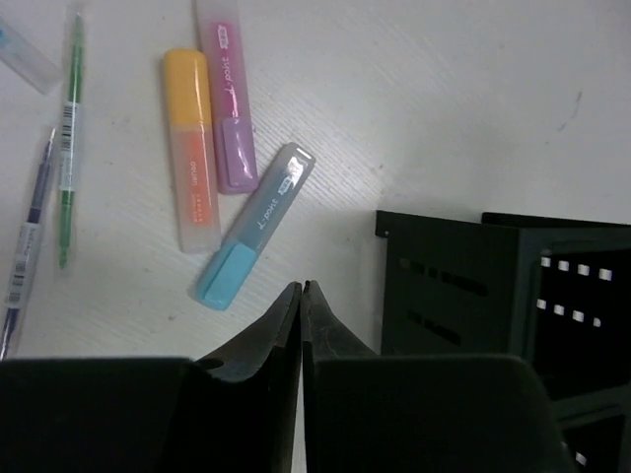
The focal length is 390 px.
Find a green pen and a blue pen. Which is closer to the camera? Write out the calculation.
Green pen: pixel (71, 127), depth ≈ 21.1 cm
Blue pen: pixel (231, 265), depth ≈ 24.0 cm
Comparison: 21.1 < 24.0
Closer to the camera: green pen
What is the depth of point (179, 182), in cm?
22.9
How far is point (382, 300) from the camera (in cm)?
30.0
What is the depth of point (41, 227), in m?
0.21
